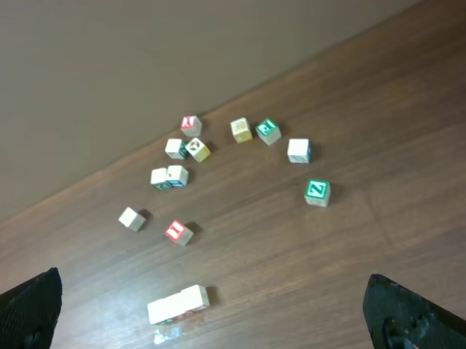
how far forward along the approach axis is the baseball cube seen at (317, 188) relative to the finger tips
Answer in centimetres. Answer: Around 34.8 centimetres to go.
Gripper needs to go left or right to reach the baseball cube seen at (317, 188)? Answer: I'd say right.
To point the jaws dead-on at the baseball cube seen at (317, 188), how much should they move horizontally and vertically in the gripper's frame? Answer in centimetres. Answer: It's 15.5 centimetres to the right and 14.4 centimetres down.
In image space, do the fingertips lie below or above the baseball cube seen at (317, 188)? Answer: The fingertips appear below the baseball cube seen at (317, 188) in the picture.
